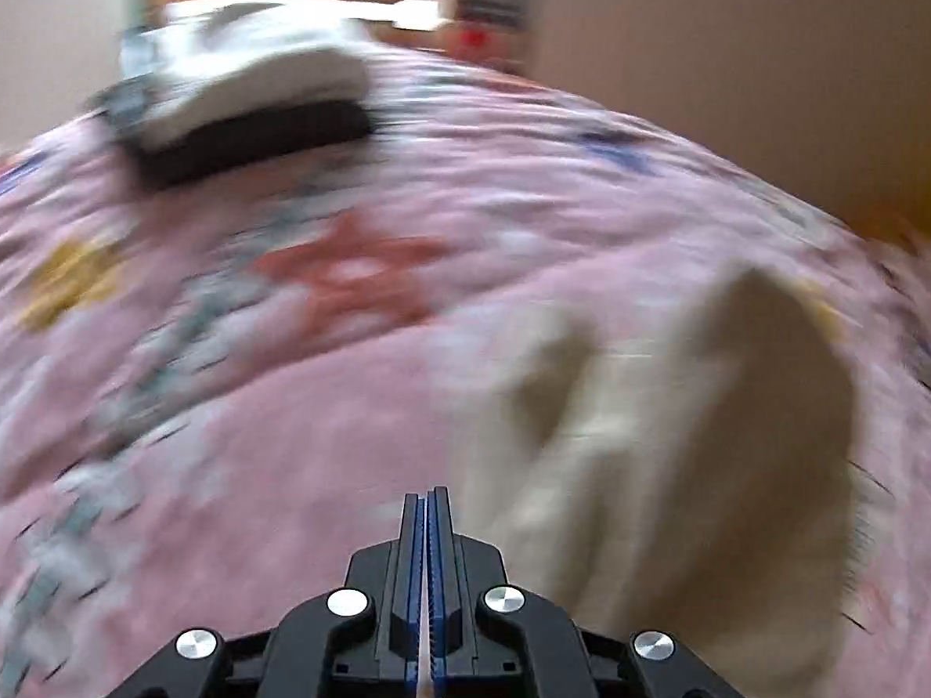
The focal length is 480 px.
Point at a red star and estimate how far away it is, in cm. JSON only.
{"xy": [319, 264], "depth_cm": 40.5}
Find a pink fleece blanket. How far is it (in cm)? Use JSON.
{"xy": [127, 416], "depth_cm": 31.0}
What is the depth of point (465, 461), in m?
0.32
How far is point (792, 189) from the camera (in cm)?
111.0
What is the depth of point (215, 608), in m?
0.25
